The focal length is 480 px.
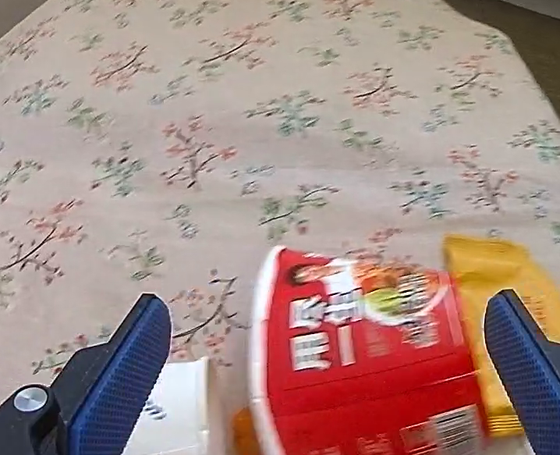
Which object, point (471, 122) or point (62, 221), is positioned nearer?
point (62, 221)

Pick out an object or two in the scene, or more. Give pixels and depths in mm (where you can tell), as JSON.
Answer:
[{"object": "yellow snack wrapper", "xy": [517, 285]}, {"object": "white paper cup", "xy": [182, 449], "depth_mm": 189}, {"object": "red instant-noodle cup", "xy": [361, 378], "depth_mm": 174}]

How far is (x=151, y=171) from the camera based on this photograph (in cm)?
30.8

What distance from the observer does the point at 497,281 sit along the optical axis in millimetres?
268

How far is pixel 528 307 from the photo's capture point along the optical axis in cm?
25.1

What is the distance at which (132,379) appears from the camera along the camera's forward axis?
0.094m

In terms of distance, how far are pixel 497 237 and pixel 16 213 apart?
12.55 inches

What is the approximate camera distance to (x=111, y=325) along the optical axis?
0.256 metres

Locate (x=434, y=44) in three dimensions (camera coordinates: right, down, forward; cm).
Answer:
(13.7, -16.3, 39.4)

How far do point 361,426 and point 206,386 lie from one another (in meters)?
0.075

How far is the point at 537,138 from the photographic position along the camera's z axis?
34.5 cm

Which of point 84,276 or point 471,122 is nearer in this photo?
point 84,276

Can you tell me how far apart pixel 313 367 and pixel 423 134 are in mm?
219

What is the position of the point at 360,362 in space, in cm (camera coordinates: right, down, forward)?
(3.0, 5.2, 17.7)

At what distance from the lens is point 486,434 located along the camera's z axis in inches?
6.34

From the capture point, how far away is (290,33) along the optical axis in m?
0.385

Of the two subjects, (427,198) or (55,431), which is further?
(427,198)

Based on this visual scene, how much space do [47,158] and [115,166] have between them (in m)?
0.054
